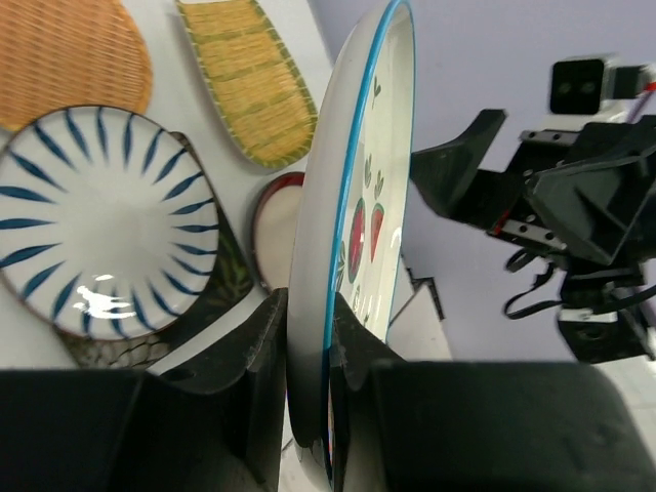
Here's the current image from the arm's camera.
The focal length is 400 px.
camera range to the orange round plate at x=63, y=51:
34 centimeters
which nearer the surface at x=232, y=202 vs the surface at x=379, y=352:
the surface at x=379, y=352
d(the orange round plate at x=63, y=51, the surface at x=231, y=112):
17 centimeters
